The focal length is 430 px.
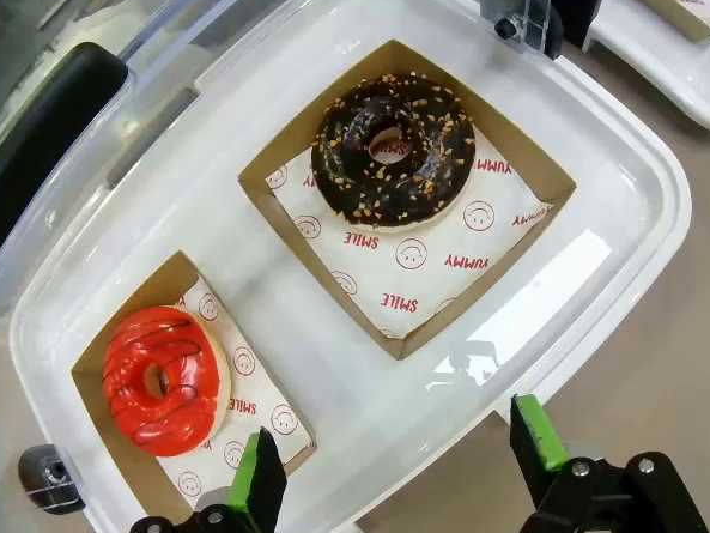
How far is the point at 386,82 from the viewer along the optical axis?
0.248 m

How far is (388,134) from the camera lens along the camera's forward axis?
10.04 inches

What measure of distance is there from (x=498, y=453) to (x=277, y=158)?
21.9 cm

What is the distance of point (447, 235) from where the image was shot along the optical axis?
9.63 inches

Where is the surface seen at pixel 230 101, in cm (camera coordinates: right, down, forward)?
(-8.7, -11.7, 28.3)

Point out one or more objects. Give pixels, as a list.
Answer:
- red donut [158,380]

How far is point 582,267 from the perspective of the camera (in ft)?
0.744

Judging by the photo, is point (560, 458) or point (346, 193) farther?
point (346, 193)

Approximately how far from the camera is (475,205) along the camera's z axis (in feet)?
0.809

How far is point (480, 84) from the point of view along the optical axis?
26.0 centimetres

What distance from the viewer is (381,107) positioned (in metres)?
0.246

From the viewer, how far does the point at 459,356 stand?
0.758ft

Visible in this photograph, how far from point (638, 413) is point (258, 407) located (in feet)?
0.772

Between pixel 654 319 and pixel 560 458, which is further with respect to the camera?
pixel 654 319

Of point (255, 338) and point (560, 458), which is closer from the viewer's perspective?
point (560, 458)

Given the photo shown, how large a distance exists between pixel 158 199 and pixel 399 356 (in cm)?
19.0

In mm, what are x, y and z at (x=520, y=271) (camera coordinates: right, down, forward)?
(94, 2, 234)

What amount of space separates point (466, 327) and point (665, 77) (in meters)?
0.250
